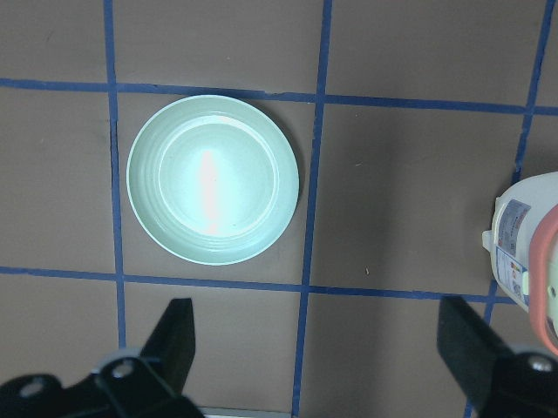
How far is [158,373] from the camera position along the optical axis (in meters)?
0.106

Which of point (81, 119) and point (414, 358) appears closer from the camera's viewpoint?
point (81, 119)

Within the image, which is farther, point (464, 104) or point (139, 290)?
point (139, 290)

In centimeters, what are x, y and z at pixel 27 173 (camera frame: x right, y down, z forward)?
(-31.3, -4.2, 49.3)

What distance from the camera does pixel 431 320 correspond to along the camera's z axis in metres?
0.516

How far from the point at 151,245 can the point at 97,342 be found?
156 millimetres

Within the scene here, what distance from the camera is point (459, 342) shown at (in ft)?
0.414

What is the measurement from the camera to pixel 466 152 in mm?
477

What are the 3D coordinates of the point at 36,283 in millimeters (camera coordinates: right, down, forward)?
(-318, 97, 519)

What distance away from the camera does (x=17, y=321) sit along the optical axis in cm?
52.9

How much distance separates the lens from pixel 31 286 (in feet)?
1.706

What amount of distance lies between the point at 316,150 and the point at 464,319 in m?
0.371

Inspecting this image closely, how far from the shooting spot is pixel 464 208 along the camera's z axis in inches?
19.22

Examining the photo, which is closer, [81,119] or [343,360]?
[81,119]

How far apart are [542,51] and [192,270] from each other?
1.598ft

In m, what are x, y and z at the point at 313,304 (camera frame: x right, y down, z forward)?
(0.039, 0.123, 0.516)

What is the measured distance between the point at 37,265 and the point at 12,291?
5.2 cm

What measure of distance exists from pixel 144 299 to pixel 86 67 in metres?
0.290

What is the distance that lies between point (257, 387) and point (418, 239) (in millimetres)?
287

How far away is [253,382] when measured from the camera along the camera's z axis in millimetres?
537

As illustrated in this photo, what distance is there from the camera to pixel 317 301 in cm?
51.5
